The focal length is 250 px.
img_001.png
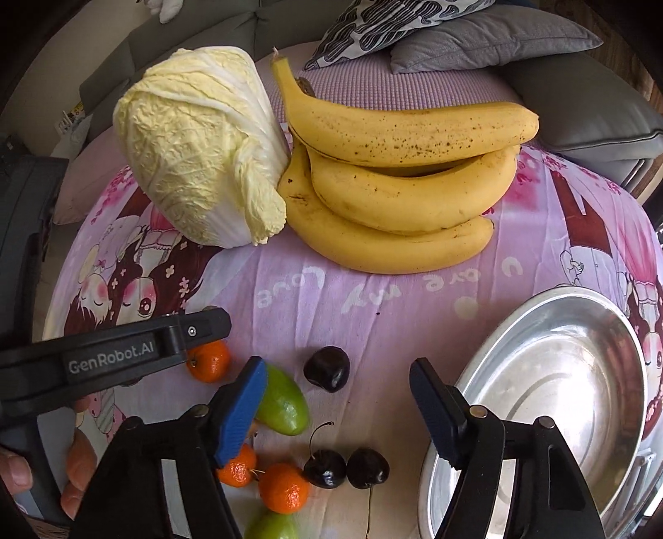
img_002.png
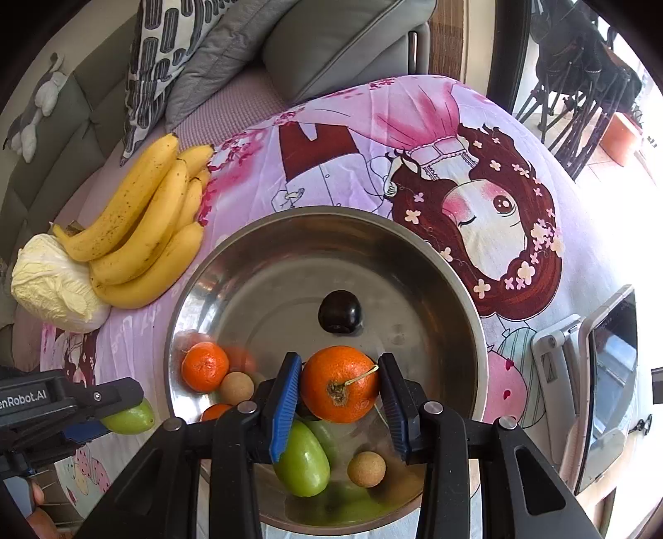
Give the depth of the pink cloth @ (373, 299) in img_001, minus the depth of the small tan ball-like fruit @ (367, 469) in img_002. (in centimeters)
5.2 centimetres.
